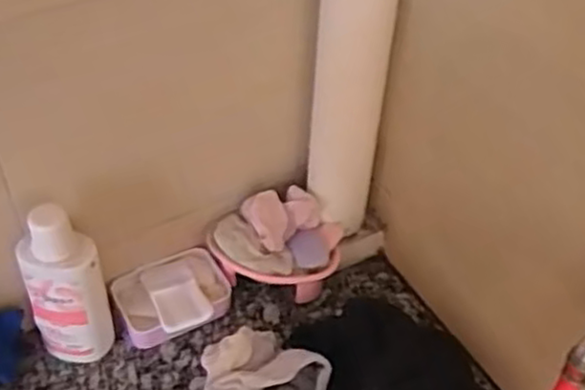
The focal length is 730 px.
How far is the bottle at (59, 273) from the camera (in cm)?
76.2
